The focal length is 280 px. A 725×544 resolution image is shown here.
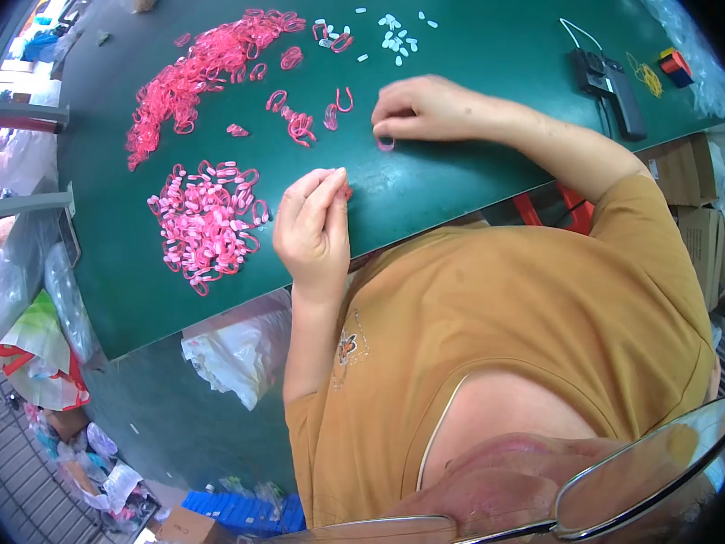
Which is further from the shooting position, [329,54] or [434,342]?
[329,54]

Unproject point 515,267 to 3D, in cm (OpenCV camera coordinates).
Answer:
(13.4, -0.4, 21.8)

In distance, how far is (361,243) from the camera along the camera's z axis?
36.8 cm

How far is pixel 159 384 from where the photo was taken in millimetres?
1612

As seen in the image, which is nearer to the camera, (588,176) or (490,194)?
(588,176)

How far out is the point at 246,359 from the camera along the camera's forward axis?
31.38 inches

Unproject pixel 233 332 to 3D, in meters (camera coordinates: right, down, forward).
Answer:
(-0.427, 0.200, 0.838)

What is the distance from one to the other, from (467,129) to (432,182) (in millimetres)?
105

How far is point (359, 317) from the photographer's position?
11.90 inches

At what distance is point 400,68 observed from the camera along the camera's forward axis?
0.995 feet

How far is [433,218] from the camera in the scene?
1.121 ft

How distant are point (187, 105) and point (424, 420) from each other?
52.4 centimetres

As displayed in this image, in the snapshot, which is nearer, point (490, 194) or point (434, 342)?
point (434, 342)

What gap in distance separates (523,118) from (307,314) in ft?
1.046

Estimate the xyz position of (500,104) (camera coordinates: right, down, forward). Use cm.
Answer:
(14.4, -17.1, 22.2)

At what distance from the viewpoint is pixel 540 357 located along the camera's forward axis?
0.152m

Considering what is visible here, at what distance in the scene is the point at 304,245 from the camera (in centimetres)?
24.4

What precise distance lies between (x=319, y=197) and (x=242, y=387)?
73.1 cm

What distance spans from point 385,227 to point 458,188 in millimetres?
108

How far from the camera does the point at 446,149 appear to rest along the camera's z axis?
0.327 meters

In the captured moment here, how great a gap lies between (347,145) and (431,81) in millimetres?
142
